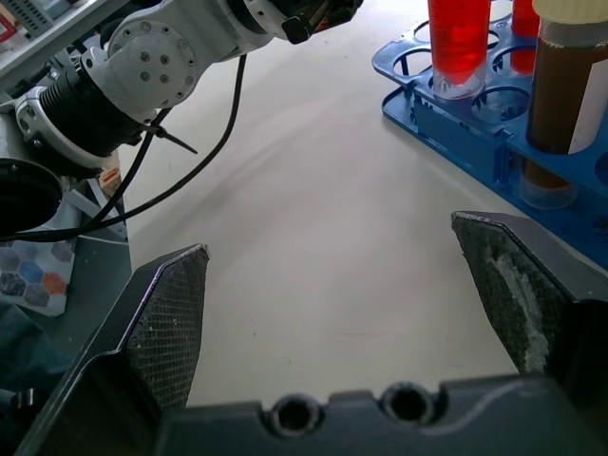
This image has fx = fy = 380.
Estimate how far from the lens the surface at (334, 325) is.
20.0 centimetres

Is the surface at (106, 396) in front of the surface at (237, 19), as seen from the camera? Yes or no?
yes

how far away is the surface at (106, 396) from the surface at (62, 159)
24.3 centimetres

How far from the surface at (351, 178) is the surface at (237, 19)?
12.1 centimetres

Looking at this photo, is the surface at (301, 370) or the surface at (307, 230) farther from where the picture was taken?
the surface at (307, 230)

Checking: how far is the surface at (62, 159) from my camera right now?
25.1 centimetres

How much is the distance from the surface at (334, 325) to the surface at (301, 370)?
2.9 centimetres

